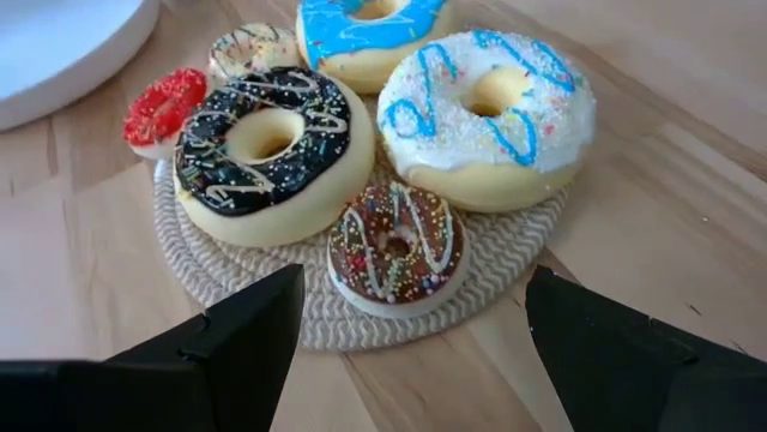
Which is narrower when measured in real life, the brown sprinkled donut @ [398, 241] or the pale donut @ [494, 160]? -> The brown sprinkled donut
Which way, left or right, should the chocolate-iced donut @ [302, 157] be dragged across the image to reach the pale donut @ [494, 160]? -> Right
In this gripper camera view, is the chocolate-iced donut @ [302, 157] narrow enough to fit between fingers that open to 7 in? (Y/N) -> Y
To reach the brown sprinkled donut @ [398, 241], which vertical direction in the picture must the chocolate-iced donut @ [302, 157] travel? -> Down
